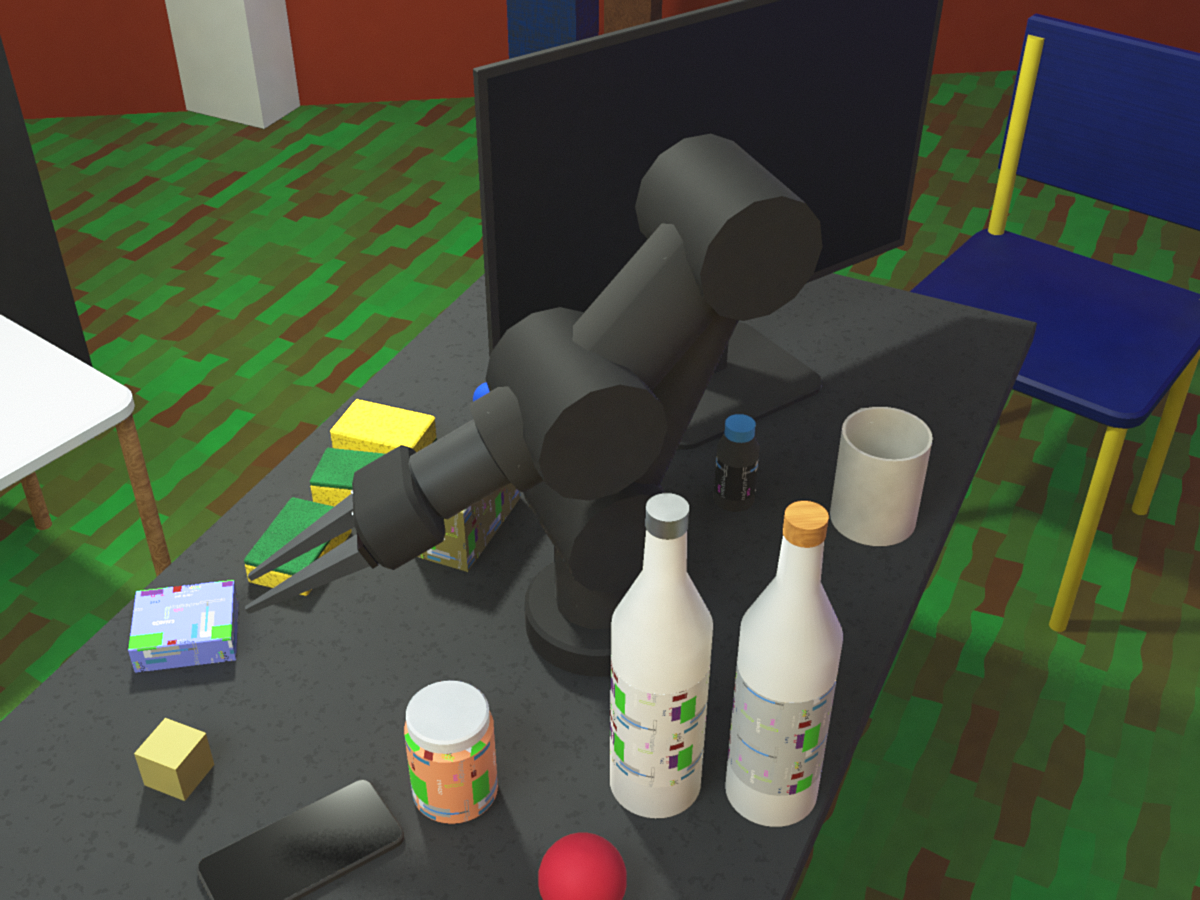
Question: depth from camera for the block at pixel [174, 759]
No need to be exact.
Answer: 1.1 m.

Question: Determine whether the sponge at pixel [382, 428] is positioned at a distance of less than 0.63 m from the camera. Yes or no?
Answer: No.

Question: What's the distance from my viewpoint to point [469, 225]? No need to be exact.
Answer: 3.4 m.

